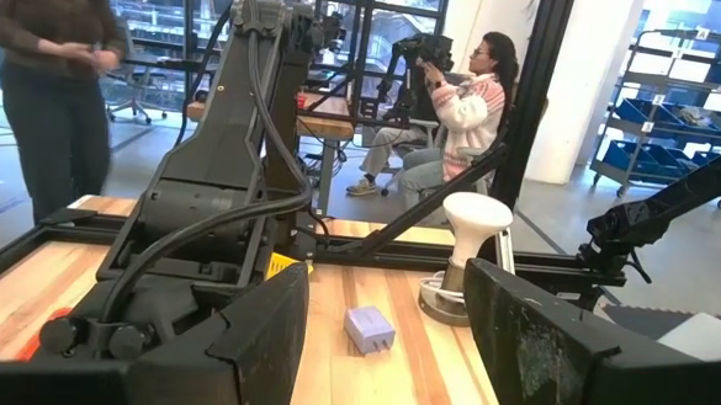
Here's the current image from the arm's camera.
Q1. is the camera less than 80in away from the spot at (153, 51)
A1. No.

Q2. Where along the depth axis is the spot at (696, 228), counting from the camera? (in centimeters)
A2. 386.2cm.

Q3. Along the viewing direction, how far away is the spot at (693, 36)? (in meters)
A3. 4.042m.

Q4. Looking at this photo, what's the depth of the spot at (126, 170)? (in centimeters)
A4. 309.0cm.

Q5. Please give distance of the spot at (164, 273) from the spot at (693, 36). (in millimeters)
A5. 5441mm.

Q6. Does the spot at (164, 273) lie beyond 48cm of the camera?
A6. No.

